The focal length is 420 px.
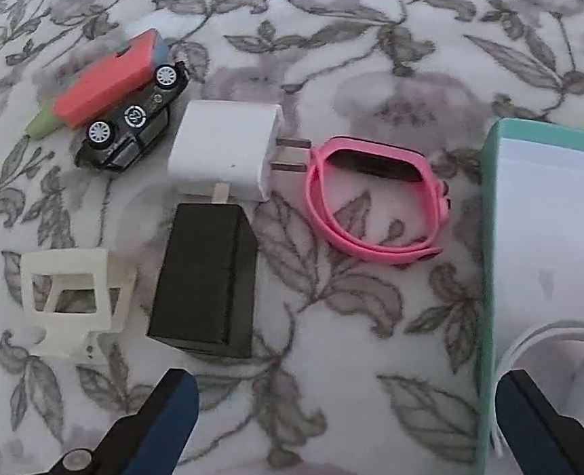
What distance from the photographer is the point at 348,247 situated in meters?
0.160

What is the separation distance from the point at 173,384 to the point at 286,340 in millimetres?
70

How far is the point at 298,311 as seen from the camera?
167 millimetres

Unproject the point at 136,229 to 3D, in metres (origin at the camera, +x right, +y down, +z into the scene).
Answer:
(-0.074, -0.004, 0.188)

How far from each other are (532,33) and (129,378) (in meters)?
0.290

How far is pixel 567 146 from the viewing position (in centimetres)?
15.5

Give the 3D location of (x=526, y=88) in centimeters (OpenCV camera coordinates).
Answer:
(12.4, -8.3, 19.0)

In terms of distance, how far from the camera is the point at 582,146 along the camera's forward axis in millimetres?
153

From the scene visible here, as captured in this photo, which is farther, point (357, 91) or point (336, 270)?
point (357, 91)

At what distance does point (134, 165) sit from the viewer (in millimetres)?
200

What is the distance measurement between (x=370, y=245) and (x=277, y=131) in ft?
0.213

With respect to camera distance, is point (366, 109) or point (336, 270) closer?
point (336, 270)

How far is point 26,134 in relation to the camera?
22.2cm

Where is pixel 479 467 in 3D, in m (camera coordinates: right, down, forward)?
(0.065, 0.082, 0.122)

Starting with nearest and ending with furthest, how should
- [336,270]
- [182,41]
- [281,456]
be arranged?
1. [281,456]
2. [336,270]
3. [182,41]

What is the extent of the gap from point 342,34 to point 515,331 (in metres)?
0.178

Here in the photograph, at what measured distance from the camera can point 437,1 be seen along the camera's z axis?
21.8cm

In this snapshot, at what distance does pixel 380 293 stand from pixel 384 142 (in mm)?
71

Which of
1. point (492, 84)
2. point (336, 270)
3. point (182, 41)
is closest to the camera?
point (336, 270)

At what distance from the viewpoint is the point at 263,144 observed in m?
0.166

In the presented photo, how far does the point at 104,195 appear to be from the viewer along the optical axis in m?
0.197

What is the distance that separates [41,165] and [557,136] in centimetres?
26.9

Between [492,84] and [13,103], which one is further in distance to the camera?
[13,103]
